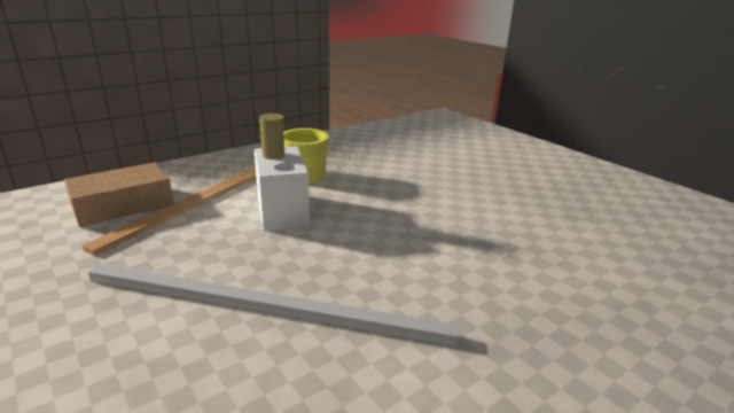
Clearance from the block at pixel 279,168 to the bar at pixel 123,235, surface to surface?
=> about 0.031 m
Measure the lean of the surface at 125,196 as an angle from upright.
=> about 0 deg
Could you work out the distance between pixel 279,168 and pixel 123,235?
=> about 0.128 m
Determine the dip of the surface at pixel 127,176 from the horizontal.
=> about 0 deg
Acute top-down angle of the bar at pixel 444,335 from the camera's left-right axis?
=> about 13 deg
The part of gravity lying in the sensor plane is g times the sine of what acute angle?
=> about 63 deg
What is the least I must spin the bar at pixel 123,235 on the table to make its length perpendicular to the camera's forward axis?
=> about 59 deg
